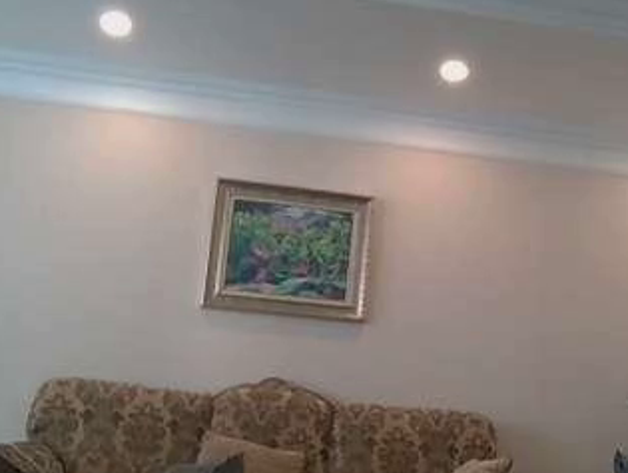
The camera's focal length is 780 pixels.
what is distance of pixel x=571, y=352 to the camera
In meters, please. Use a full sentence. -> From the lens, pixel x=571, y=352 is about 3.95 m away.
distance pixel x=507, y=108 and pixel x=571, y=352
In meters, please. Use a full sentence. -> The distance from pixel x=507, y=108 to pixel x=571, y=352 is 1.32 m.
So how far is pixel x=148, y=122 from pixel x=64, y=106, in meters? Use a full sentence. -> The estimated distance from pixel x=64, y=106 to pixel x=148, y=122 is 0.41 m.
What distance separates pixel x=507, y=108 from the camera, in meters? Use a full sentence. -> From where the picture was taken, pixel x=507, y=108 is about 4.08 m away.
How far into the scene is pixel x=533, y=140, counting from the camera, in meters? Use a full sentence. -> Pixel x=533, y=140 lies at roughly 4.24 m from the camera.
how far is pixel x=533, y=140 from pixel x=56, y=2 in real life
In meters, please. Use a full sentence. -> Taking depth into account, pixel x=56, y=2 and pixel x=533, y=140 are 2.45 m apart.
